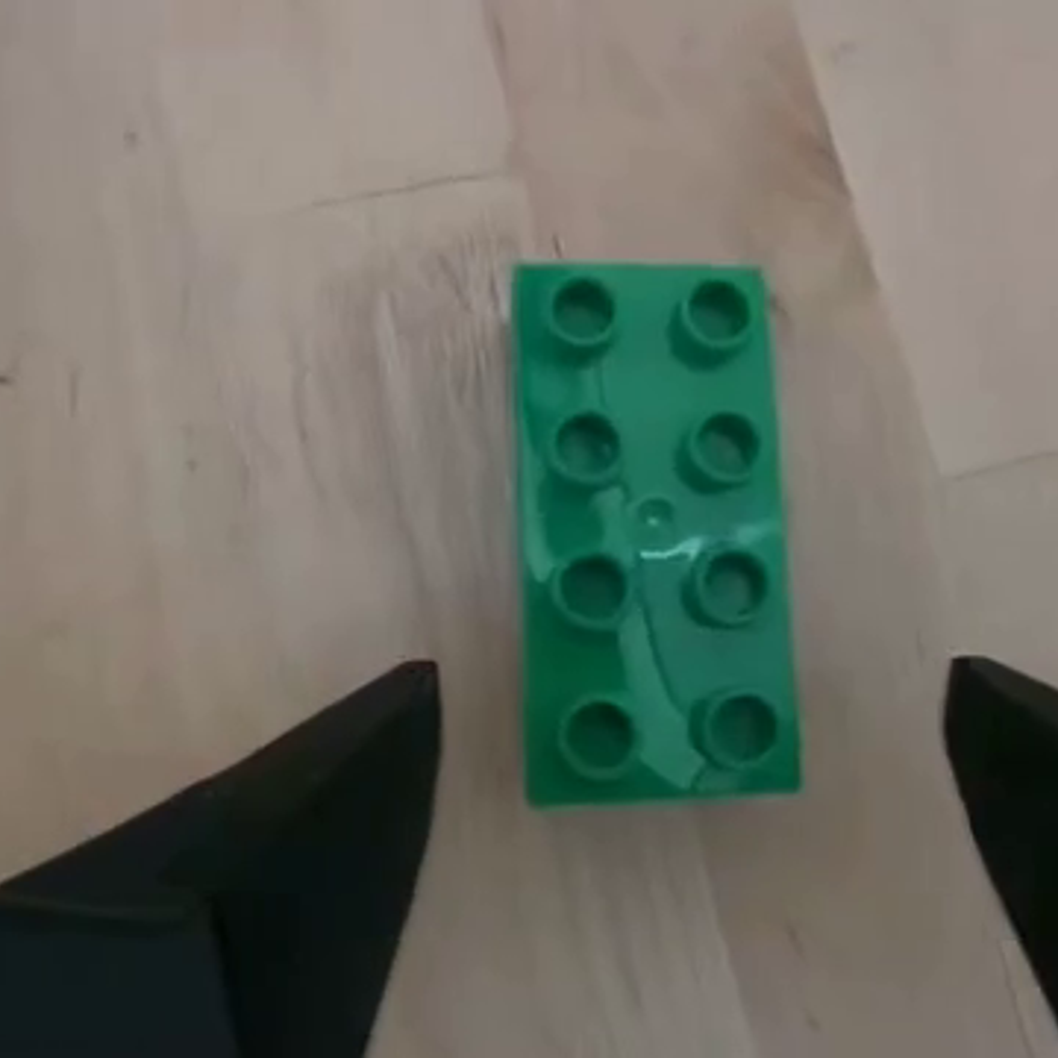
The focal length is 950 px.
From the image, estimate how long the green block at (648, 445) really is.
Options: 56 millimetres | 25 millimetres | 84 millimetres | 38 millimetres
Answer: 56 millimetres
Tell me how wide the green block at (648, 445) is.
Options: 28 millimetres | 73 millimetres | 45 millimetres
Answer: 28 millimetres
